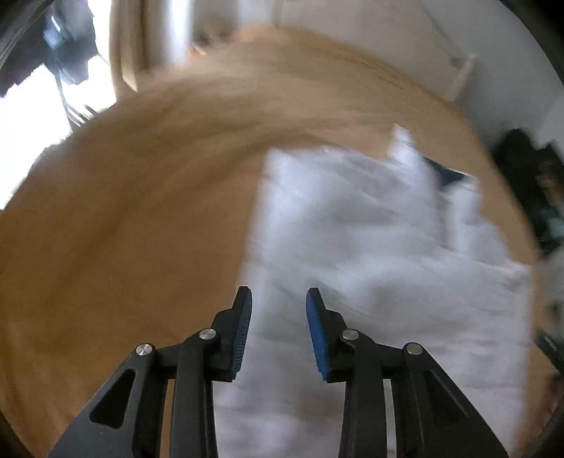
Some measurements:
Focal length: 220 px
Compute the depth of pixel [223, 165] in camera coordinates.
25.0 cm
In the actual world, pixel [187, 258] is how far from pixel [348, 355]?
16.2 cm
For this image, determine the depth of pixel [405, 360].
5.8 cm
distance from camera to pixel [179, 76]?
36.4 cm
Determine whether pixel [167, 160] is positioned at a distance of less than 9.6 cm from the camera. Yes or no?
no
